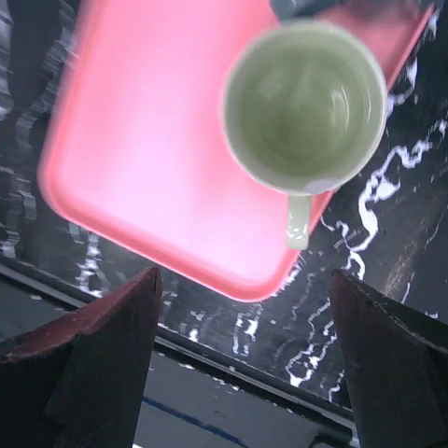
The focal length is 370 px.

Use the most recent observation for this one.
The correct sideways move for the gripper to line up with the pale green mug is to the right.
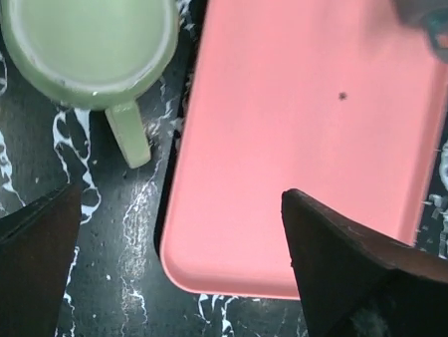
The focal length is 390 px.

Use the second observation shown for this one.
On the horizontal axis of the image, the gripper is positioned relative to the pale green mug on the right.
